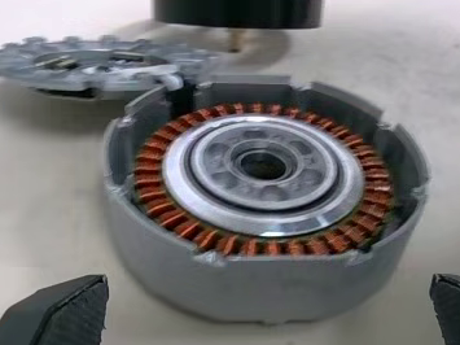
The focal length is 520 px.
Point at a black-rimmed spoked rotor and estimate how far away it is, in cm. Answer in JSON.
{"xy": [239, 5], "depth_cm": 21.1}
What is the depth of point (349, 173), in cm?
14.7
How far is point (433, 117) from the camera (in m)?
0.215
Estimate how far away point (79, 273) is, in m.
0.143
